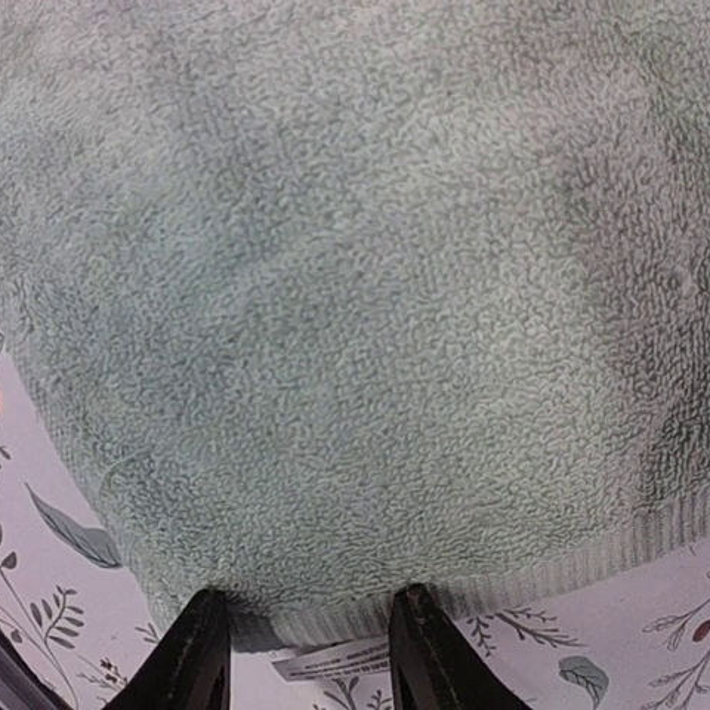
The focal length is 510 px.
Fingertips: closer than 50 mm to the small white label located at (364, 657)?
yes
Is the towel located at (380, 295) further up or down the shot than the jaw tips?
In the shot, the towel located at (380, 295) appears further up.
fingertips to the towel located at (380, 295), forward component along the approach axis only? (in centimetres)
Roughly 1.0 cm ahead of the tips.
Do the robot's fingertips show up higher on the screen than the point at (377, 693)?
Yes.
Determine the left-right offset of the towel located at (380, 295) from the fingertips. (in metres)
It's 0.011 m to the right.
